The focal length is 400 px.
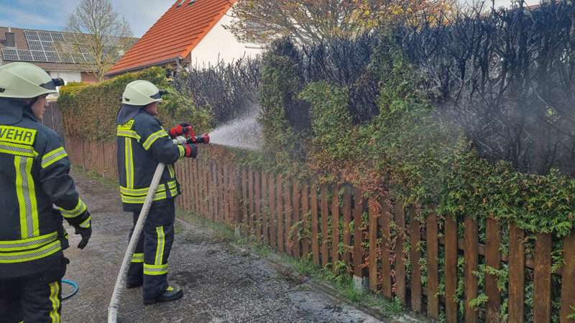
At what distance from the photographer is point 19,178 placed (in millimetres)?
2604

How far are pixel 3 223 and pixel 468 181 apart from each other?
3.16 metres

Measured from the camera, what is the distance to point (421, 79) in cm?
316

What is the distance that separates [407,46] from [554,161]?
1417 mm

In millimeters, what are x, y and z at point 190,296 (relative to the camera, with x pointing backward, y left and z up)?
(-3922, 951, -1333)

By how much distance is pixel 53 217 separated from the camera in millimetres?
2787

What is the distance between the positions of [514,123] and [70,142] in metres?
13.1

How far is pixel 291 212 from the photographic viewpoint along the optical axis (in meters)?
4.62

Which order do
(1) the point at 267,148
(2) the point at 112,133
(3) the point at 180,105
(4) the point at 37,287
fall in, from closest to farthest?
(4) the point at 37,287
(1) the point at 267,148
(3) the point at 180,105
(2) the point at 112,133

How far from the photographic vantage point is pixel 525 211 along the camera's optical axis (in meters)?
2.58

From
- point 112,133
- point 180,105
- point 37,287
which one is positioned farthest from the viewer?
point 112,133

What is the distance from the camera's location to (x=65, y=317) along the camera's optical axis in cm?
359

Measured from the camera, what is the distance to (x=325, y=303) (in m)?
3.73

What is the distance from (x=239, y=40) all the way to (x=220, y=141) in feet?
26.2

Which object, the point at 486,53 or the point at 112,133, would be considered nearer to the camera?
the point at 486,53

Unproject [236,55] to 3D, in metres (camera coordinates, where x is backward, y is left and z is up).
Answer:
(-15.82, 2.01, 4.21)

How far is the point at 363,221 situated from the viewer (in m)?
3.75

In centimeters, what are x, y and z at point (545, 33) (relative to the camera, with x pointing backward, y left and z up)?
(-242, -157, 78)

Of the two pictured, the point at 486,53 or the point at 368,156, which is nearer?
the point at 486,53

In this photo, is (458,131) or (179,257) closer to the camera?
(458,131)

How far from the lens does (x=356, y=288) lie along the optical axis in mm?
3879

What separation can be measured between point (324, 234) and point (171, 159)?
1738mm

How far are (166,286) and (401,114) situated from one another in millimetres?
2714
